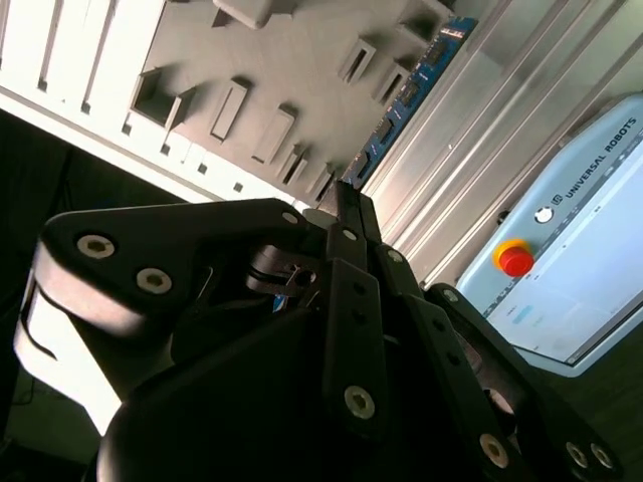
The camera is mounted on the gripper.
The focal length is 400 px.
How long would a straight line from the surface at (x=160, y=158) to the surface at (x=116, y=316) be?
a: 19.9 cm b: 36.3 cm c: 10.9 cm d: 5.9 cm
b: 36.3 cm
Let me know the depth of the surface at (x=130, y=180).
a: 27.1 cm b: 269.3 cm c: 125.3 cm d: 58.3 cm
c: 125.3 cm
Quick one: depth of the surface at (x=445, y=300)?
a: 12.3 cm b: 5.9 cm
a: 12.3 cm
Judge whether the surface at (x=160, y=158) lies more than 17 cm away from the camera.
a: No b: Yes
b: Yes
